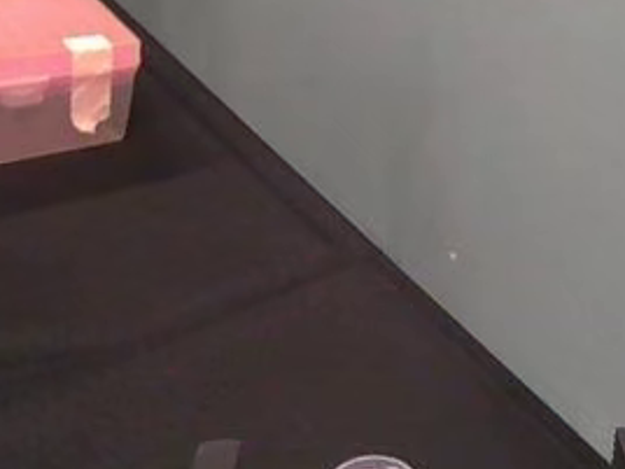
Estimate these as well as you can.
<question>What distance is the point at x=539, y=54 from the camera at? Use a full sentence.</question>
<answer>Looking through the camera, the point at x=539, y=54 is about 75.0cm away.</answer>
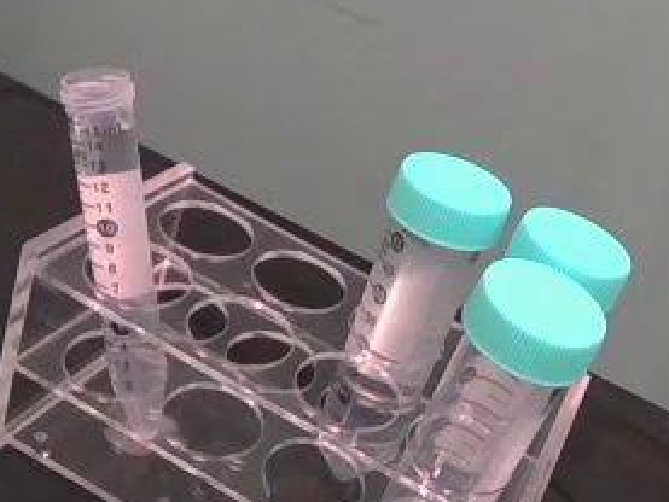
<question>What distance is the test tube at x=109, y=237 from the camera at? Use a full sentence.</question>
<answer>Looking through the camera, the test tube at x=109, y=237 is about 27.6cm away.</answer>
